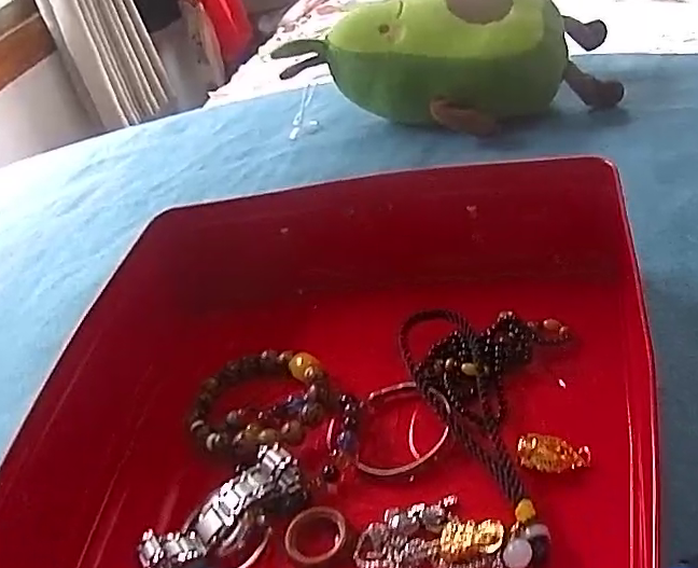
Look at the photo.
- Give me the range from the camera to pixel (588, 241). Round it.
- 31 cm
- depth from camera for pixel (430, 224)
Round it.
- 33 cm
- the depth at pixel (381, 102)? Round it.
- 50 cm
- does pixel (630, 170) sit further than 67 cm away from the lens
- No
